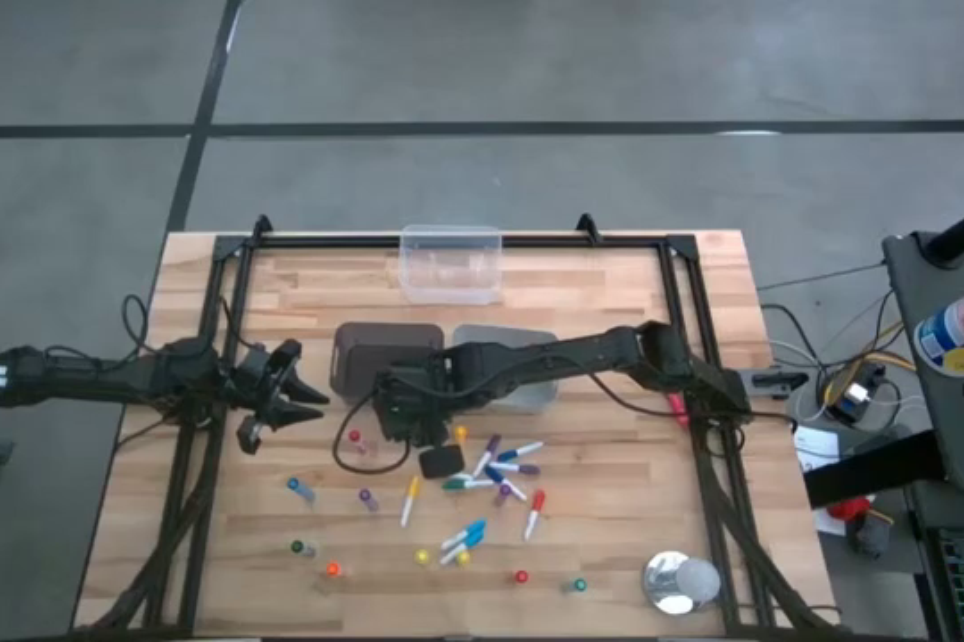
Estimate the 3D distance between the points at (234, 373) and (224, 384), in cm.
2.2
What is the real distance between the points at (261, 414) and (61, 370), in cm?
29.5
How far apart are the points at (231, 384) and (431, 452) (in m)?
0.310
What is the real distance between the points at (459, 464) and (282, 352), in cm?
32.2
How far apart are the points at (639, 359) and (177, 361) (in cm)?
60.5
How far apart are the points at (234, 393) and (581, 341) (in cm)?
50.4
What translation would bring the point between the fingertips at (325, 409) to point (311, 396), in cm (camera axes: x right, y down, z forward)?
-2.3, -1.8, 0.7
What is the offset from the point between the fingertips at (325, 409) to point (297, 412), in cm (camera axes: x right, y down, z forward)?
-3.8, 0.2, -2.3
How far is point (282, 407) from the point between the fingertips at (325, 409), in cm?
6.4
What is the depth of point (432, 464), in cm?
81.3
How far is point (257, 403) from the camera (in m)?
0.840
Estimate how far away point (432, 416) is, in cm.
79.7
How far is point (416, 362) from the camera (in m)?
0.879
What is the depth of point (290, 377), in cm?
86.2
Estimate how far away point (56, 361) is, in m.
0.820
